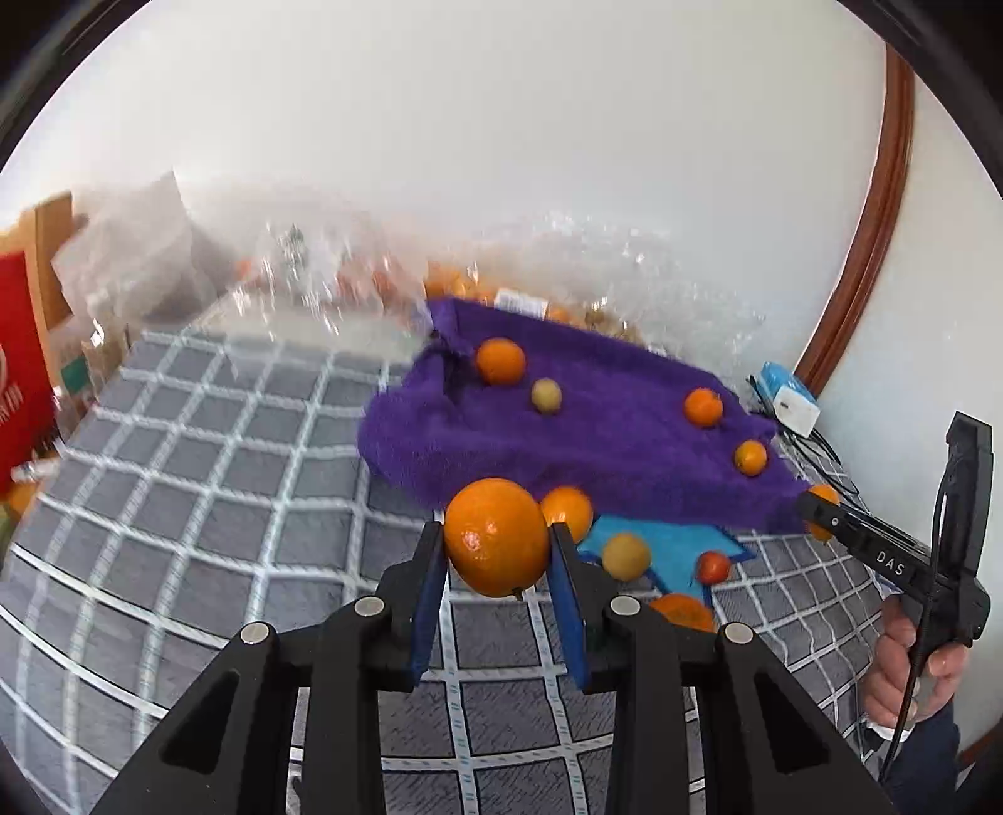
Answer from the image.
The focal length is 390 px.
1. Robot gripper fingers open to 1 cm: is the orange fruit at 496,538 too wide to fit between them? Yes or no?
yes
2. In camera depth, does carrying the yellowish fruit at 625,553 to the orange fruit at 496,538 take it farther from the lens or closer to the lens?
closer
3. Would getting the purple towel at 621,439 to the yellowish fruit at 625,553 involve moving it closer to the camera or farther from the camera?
closer
